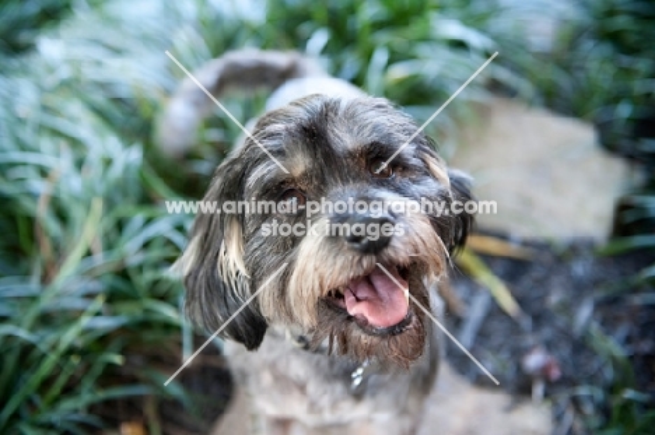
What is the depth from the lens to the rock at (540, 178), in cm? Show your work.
Opposite edges: (451, 164), (629, 165)
Actual size across the view ≈ 13.9 cm
Apparent size = √((629 − 451)² + (165 − 164)²) = 178 px
Focal length ≈ 1260 px
Distance from the camera = focal length × actual size ÷ apparent size = 1260 × 13.9 ÷ 178 = 98.4 cm
